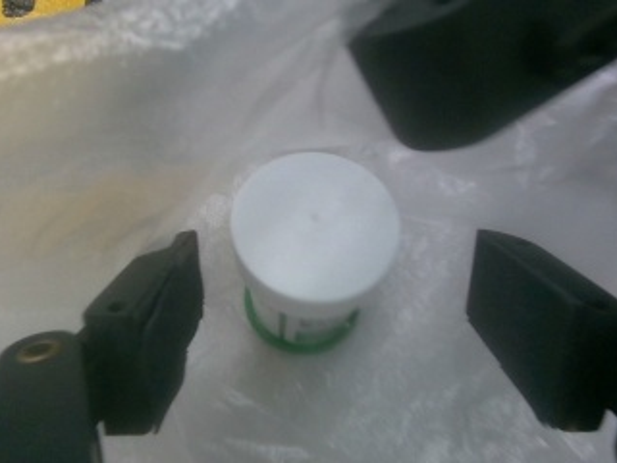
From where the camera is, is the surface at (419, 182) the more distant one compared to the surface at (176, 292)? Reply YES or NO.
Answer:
YES
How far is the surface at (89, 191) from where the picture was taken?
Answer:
5.9 in
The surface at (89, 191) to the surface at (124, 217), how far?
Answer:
0.7 in
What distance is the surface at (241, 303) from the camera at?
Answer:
5.4 in
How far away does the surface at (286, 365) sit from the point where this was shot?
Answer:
5.2 in
